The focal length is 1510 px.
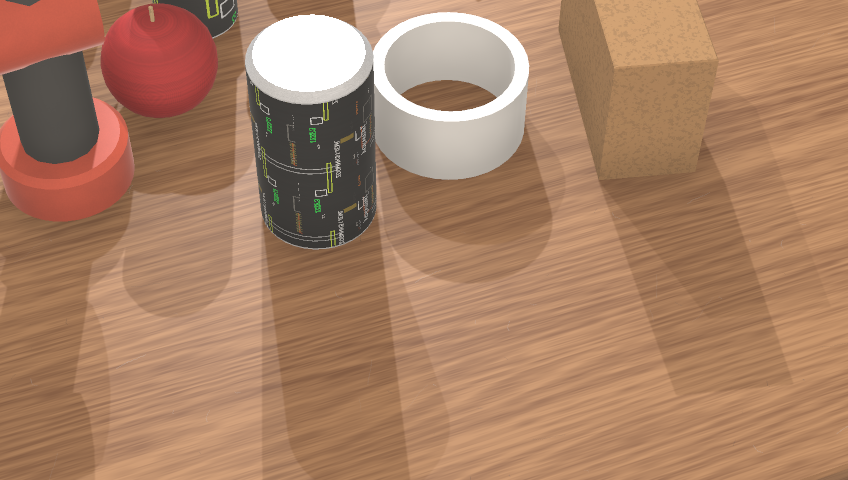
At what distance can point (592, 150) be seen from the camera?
895mm

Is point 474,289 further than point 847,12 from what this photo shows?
No

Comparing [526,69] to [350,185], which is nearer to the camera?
[350,185]

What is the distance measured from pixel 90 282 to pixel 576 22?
1.065 ft

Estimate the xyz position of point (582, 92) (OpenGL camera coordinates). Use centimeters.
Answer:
(9.5, 8.9, -91.0)

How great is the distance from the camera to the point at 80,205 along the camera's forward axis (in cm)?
85.0

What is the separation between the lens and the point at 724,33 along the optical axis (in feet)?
3.183

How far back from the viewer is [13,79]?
2.619 ft

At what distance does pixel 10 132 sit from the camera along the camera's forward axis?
0.858 meters

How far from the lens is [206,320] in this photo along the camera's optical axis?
0.817m

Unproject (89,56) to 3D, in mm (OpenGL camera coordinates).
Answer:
(-210, 115, -951)

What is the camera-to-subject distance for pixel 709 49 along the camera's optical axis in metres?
0.827

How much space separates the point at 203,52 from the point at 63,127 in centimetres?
10.2

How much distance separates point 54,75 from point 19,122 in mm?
47

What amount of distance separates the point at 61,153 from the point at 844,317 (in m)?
0.439

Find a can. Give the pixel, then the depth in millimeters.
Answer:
[313, 129], 772 millimeters

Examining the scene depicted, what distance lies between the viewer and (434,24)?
2.965 ft
